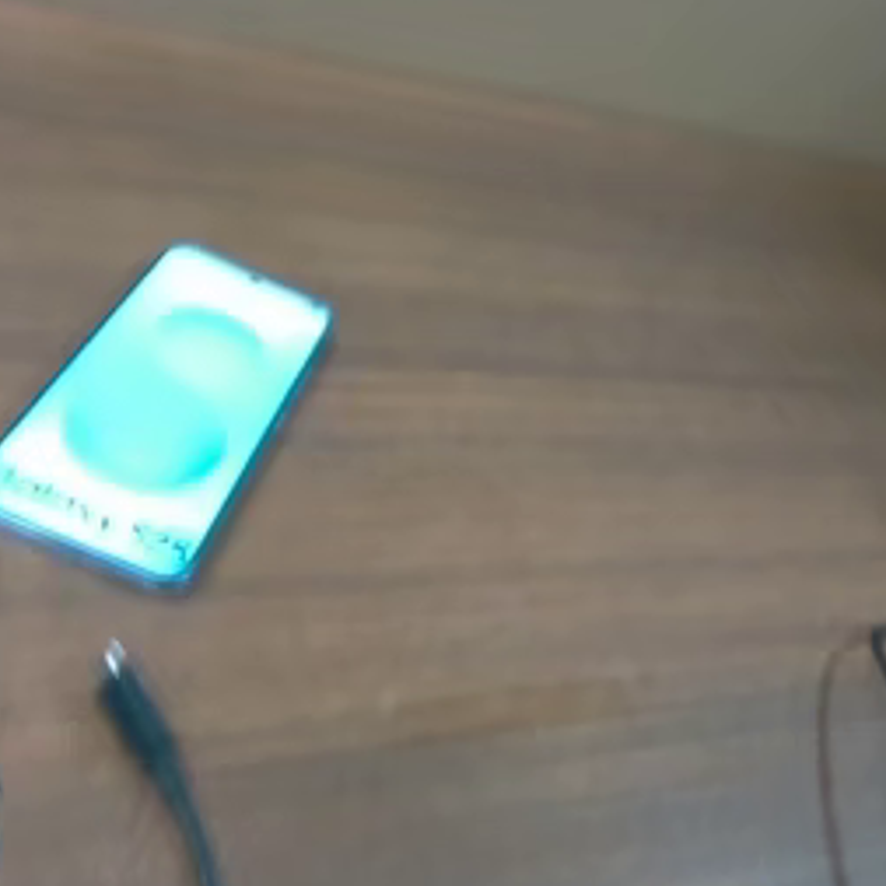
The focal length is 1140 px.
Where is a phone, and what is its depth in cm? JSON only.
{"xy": [110, 474], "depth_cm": 34.4}
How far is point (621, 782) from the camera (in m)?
0.351
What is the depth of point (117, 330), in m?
0.387
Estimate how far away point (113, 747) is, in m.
0.292
